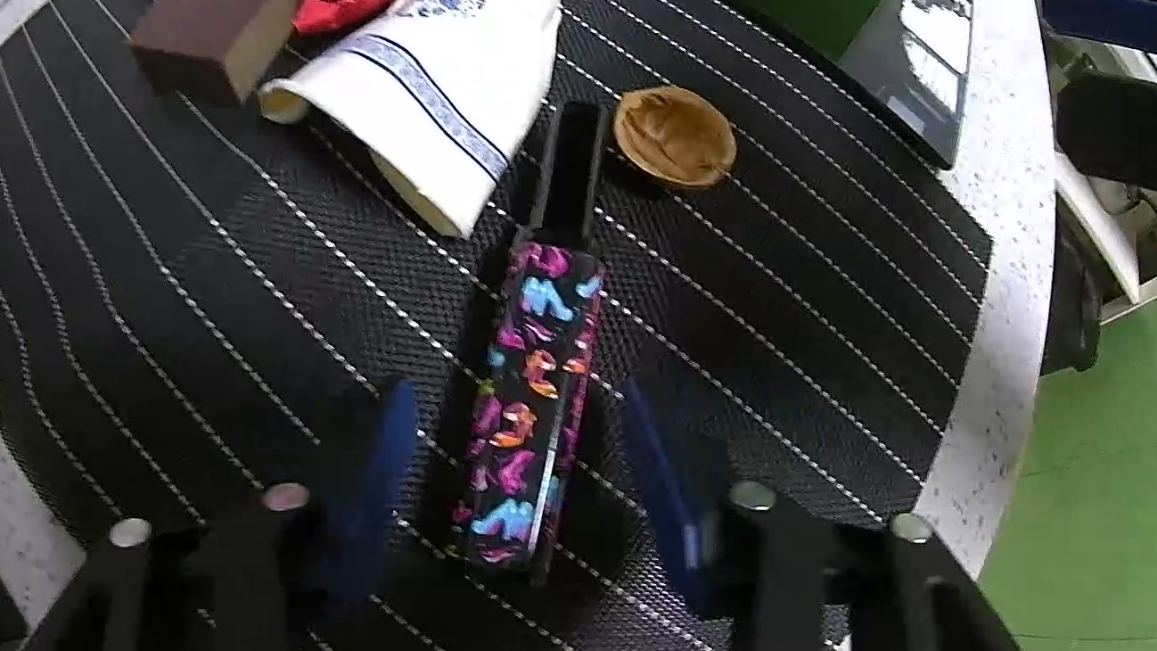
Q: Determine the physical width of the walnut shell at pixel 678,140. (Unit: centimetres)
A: 3.9 centimetres
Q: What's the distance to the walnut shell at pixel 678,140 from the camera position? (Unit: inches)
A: 6.2 inches
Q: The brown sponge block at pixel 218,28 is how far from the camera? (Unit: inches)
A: 5.8 inches
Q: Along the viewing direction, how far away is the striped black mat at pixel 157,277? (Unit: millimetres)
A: 138 millimetres
